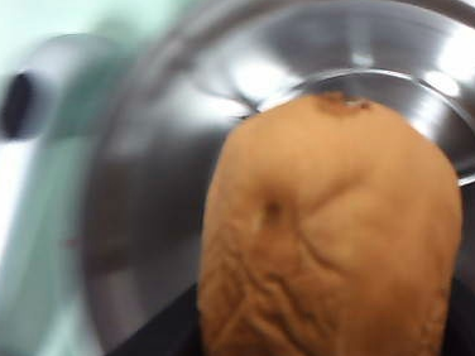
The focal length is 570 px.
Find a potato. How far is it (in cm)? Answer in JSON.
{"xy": [330, 263], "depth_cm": 7.8}
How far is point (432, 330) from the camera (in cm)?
8.6
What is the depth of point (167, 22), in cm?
20.4
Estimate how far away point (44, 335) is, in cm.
22.7
